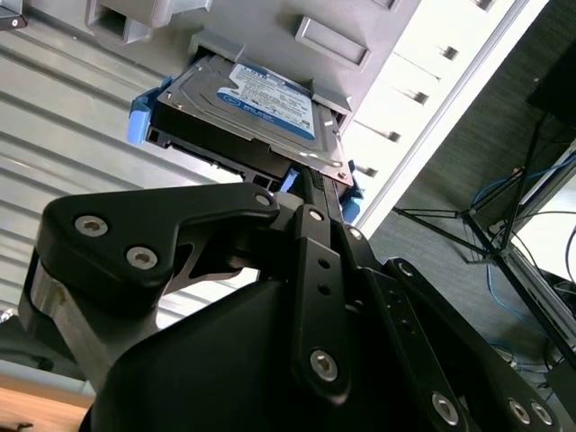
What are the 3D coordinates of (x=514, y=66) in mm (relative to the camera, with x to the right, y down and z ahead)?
(678, -441, 1050)

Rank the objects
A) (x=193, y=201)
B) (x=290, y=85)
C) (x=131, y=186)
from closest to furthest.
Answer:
(x=193, y=201) → (x=290, y=85) → (x=131, y=186)

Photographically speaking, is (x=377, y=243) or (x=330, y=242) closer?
(x=330, y=242)

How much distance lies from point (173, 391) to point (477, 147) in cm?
133.9

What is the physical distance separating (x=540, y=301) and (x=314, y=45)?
1026 mm

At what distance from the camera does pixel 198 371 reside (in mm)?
60

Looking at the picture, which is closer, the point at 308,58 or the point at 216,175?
the point at 308,58

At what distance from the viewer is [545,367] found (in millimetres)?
1814

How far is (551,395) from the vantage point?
6.230ft

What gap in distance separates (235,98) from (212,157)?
0.043m

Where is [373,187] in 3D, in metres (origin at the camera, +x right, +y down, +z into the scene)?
(0.085, -0.026, 0.353)

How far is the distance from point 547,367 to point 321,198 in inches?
87.93

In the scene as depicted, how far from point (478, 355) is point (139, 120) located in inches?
5.82

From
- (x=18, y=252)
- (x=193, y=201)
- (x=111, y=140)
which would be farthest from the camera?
(x=18, y=252)

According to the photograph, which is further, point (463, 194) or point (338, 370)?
point (463, 194)

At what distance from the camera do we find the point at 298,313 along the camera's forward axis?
73 millimetres

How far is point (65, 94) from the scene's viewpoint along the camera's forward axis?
1.005 ft

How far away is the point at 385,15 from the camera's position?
0.861 ft

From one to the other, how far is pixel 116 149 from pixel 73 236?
297 millimetres

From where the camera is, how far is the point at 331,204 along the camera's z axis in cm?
13.9

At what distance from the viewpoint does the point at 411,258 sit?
4.820 ft

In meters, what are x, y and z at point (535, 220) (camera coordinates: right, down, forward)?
(0.828, 0.020, 1.172)

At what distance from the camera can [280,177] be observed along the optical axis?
176 millimetres
